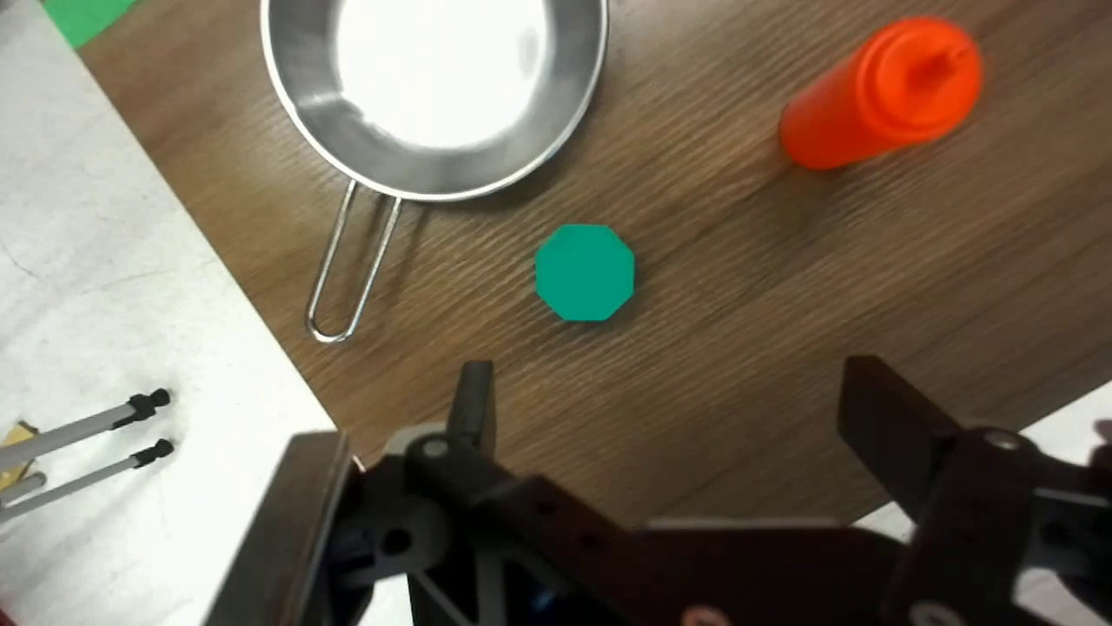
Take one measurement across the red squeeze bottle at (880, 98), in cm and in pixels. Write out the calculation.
Real size ≈ 3.3 cm
Opposite edges: (864, 43), (896, 150)
Size in pixels = √((896 − 864)² + (150 − 43)²) = 112 px
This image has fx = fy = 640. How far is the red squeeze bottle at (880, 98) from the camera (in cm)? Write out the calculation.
Depth = focal length × real size / size in pixels = 640 × 3.3 / 112 = 18.9 cm
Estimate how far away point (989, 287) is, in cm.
27.7
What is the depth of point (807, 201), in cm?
27.5
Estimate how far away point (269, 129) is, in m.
0.28
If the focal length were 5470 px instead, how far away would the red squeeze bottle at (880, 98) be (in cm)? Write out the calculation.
Depth = focal length × real size / size in pixels = 5470 × 3.3 / 112 = 161.2 cm
